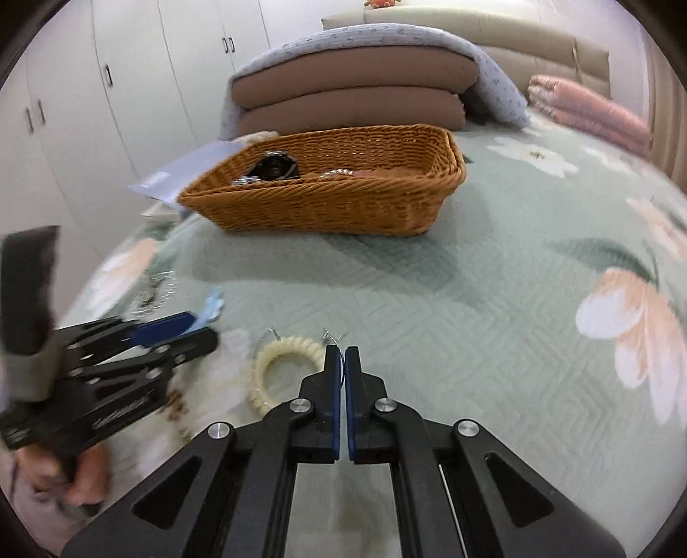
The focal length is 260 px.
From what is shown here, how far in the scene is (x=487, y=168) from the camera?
0.311 metres

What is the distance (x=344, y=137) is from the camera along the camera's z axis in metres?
0.307

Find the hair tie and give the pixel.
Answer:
(275, 356)

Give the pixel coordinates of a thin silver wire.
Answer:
(329,337)

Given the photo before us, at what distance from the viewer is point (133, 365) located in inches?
4.16

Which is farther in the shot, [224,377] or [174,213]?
[174,213]

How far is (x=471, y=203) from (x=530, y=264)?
0.334ft

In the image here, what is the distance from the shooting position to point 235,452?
6.2cm

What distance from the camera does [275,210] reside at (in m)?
0.227

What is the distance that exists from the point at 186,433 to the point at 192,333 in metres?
0.067

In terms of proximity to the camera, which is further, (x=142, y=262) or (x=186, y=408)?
(x=142, y=262)

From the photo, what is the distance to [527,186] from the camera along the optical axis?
0.865 feet

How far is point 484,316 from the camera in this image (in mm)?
152

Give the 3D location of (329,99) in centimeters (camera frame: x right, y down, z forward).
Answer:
(-2.9, -44.3, 51.2)

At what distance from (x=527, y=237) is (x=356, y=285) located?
0.547 feet

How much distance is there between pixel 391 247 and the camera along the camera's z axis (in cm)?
21.3

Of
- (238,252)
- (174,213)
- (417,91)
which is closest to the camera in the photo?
(238,252)

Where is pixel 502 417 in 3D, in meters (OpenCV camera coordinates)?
(0.083, 0.069, 0.106)

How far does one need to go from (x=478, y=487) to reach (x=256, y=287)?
199 millimetres
